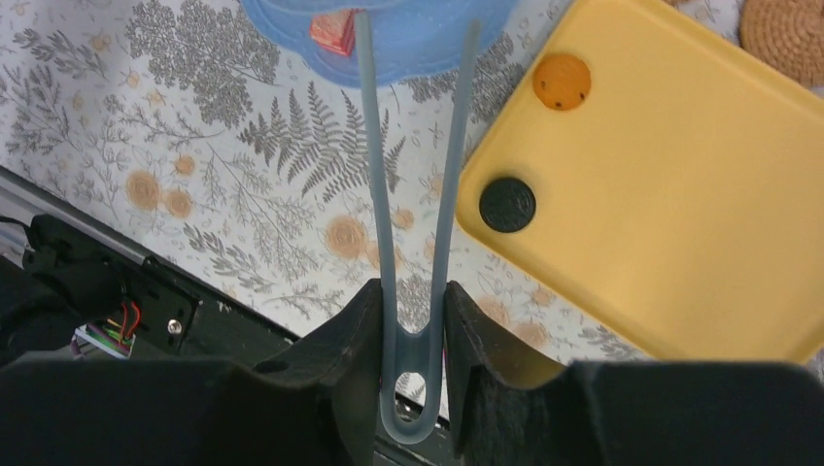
If the gripper stays where it is, which is closer to its fingertips, the dark round cookie at pixel [507, 196] or the yellow tray at pixel [670, 172]?
A: the yellow tray B: the dark round cookie
-> B: the dark round cookie
Tell me if the orange cookie at pixel [562, 80] is on the left or right side of the fingertips as seen in the image.
A: right B: left
-> A: right
After the gripper moves 50 cm in its pointing direction, are the fingertips beyond the point level with the orange cookie at pixel [562, 80]?
A: No B: Yes
-> B: Yes
